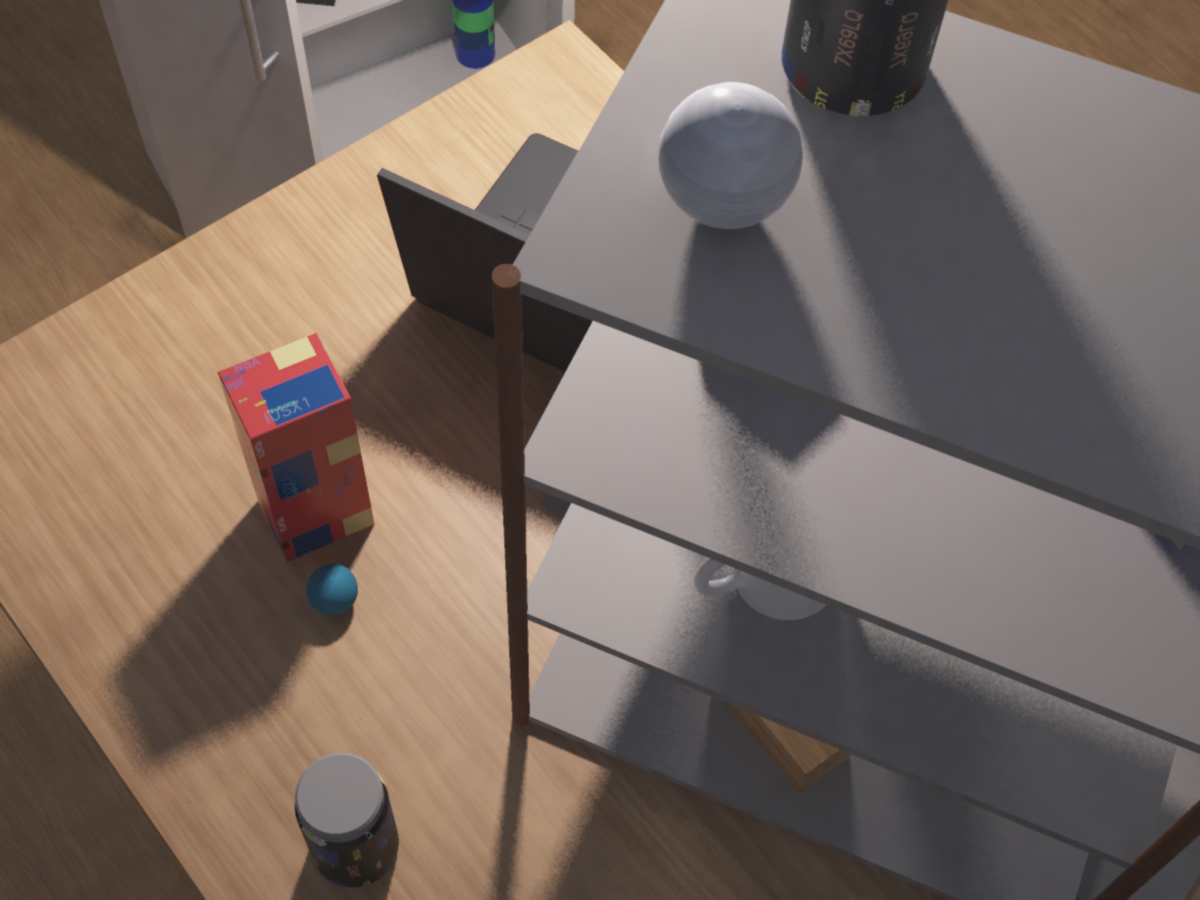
Q: What distance is the spot at pixel (x=462, y=297) from the camera at?
a) 2.33 metres b) 1.39 metres
A: b)
Q: Compute the norm of the vector from the ball at (x=332, y=589) to the box at (x=299, y=445).
a) 0.06 metres b) 0.14 metres
A: b)
Q: Can you estimate how far the jar at (x=346, y=820) is from the spot at pixel (x=462, y=297)?
a) 0.98 metres b) 0.47 metres
A: b)
Q: The spot at pixel (x=975, y=554) vs the box at (x=299, y=445): is the first one nearer the camera?
a) No b) Yes
A: b)
Q: Can you tell how far the jar at (x=346, y=820) is from the camera?
a) 1.11 metres b) 0.34 metres c) 2.00 metres d) 0.61 metres
A: a)
